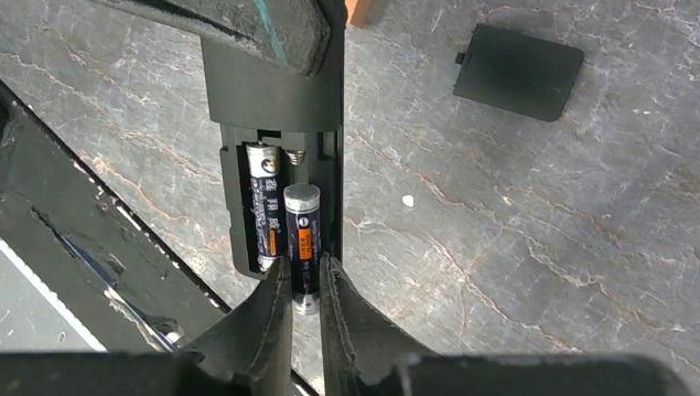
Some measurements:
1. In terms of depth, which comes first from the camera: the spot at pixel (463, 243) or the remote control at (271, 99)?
remote control at (271, 99)
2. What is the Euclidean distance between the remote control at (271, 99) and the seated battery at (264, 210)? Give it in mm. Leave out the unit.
36
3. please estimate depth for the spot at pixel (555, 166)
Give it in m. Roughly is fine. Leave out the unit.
0.27
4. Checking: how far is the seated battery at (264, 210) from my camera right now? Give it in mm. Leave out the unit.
144
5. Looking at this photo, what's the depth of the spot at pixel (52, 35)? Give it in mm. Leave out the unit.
342
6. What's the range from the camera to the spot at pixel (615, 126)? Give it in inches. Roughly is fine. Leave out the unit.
10
